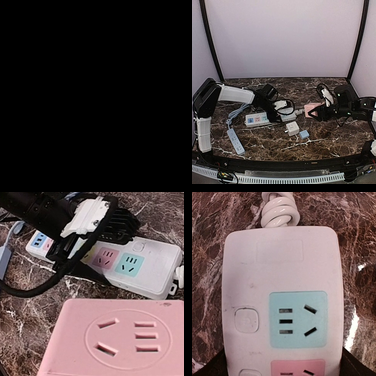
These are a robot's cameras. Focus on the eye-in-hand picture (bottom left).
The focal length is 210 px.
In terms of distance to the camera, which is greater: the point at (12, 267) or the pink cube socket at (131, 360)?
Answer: The point at (12, 267)
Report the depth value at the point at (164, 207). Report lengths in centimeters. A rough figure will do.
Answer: About 35 cm
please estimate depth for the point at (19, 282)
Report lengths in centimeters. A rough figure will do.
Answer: About 43 cm
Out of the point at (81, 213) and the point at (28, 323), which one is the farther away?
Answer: The point at (28, 323)
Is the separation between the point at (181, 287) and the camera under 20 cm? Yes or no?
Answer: No
